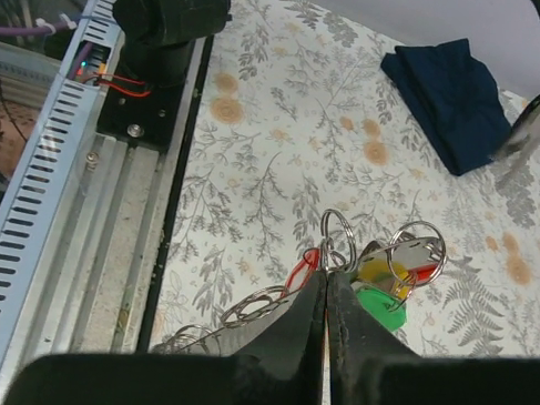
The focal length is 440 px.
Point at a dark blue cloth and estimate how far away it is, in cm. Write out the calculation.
Location: (446, 88)
Endpoints: (420, 46), (490, 154)
Size in pixels = √((490 − 420)² + (154 − 46)²) = 129 px
Real size ≈ 20.2 cm
Distance from the camera = focal length × real size ÷ size in pixels = 440 × 20.2 ÷ 129 = 68.9 cm
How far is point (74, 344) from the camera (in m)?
0.35
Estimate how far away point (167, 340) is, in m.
0.38
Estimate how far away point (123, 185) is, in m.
0.42
